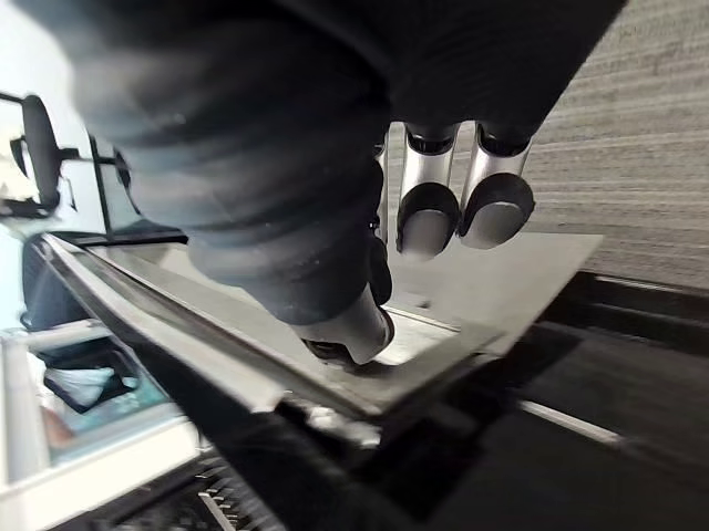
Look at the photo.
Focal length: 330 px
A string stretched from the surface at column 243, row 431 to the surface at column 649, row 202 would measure 0.652 meters.
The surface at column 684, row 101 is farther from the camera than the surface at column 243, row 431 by 0.342 meters.
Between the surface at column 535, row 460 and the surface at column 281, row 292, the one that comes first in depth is the surface at column 281, row 292.
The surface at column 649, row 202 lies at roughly 0.503 meters from the camera.
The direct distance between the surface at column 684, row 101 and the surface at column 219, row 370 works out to 0.665 meters.
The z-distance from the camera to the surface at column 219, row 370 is 0.126 meters.
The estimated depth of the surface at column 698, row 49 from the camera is 0.421 meters.
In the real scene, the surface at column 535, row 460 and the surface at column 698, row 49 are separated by 0.623 meters, point to point.
